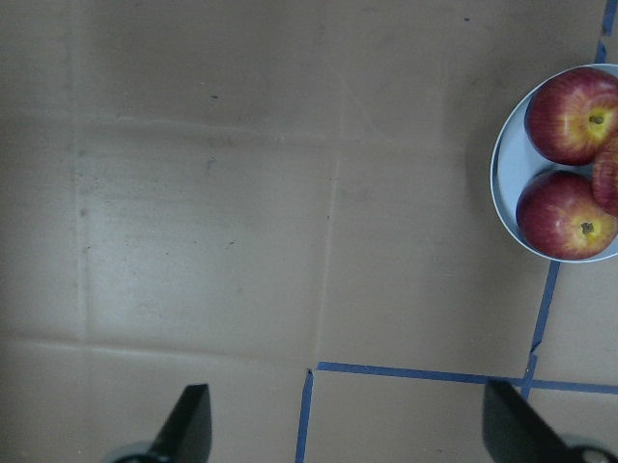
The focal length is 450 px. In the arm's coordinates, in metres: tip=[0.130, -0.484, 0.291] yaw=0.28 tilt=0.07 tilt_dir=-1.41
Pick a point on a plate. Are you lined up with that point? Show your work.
Plate: at (518, 161)
Going straight down, the gripper lands at: (325, 236)
Gap right in the image ≈ 0.183 m
Gap up in the image ≈ 0.071 m
Image right, in the arm's axes = (cos(yaw), sin(yaw)) = (cos(0.28), sin(0.28)) = (0.961, 0.276)
Image up, in the arm's axes = (-sin(yaw), cos(yaw)) = (-0.276, 0.961)
Move = gap right · image right + gap up · image up = 0.183 · (0.961, 0.276) + 0.071 · (-0.276, 0.961) = (0.156, 0.119) m
Target = tip + move = (0.130, -0.484) + (0.156, 0.119) = (0.286, -0.365) m
Distance to move = √(0.156² + 0.119²) = 0.196 m
Lined up (within 0.02 m)? 0.196 ≥ 0.02, so no
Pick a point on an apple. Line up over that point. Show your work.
Apple: at (563, 222)
Going straight down, the gripper lands at: (325, 236)
Gap right in the image ≈ 0.199 m
Gap up in the image ≈ 0.022 m
Image right, in the arm's axes = (cos(yaw), sin(yaw)) = (cos(0.28), sin(0.28)) = (0.961, 0.276)
Image up, in the arm's axes = (-sin(yaw), cos(yaw)) = (-0.276, 0.961)
Move = gap right · image right + gap up · image up = 0.199 · (0.961, 0.276) + 0.022 · (-0.276, 0.961) = (0.185, 0.076) m
Target = tip + move = (0.130, -0.484) + (0.185, 0.076) = (0.315, -0.408) m
Distance to move = √(0.185² + 0.076²) = 0.200 m
Already lined up (within 0.02 m)? 0.200 ≥ 0.02, so no
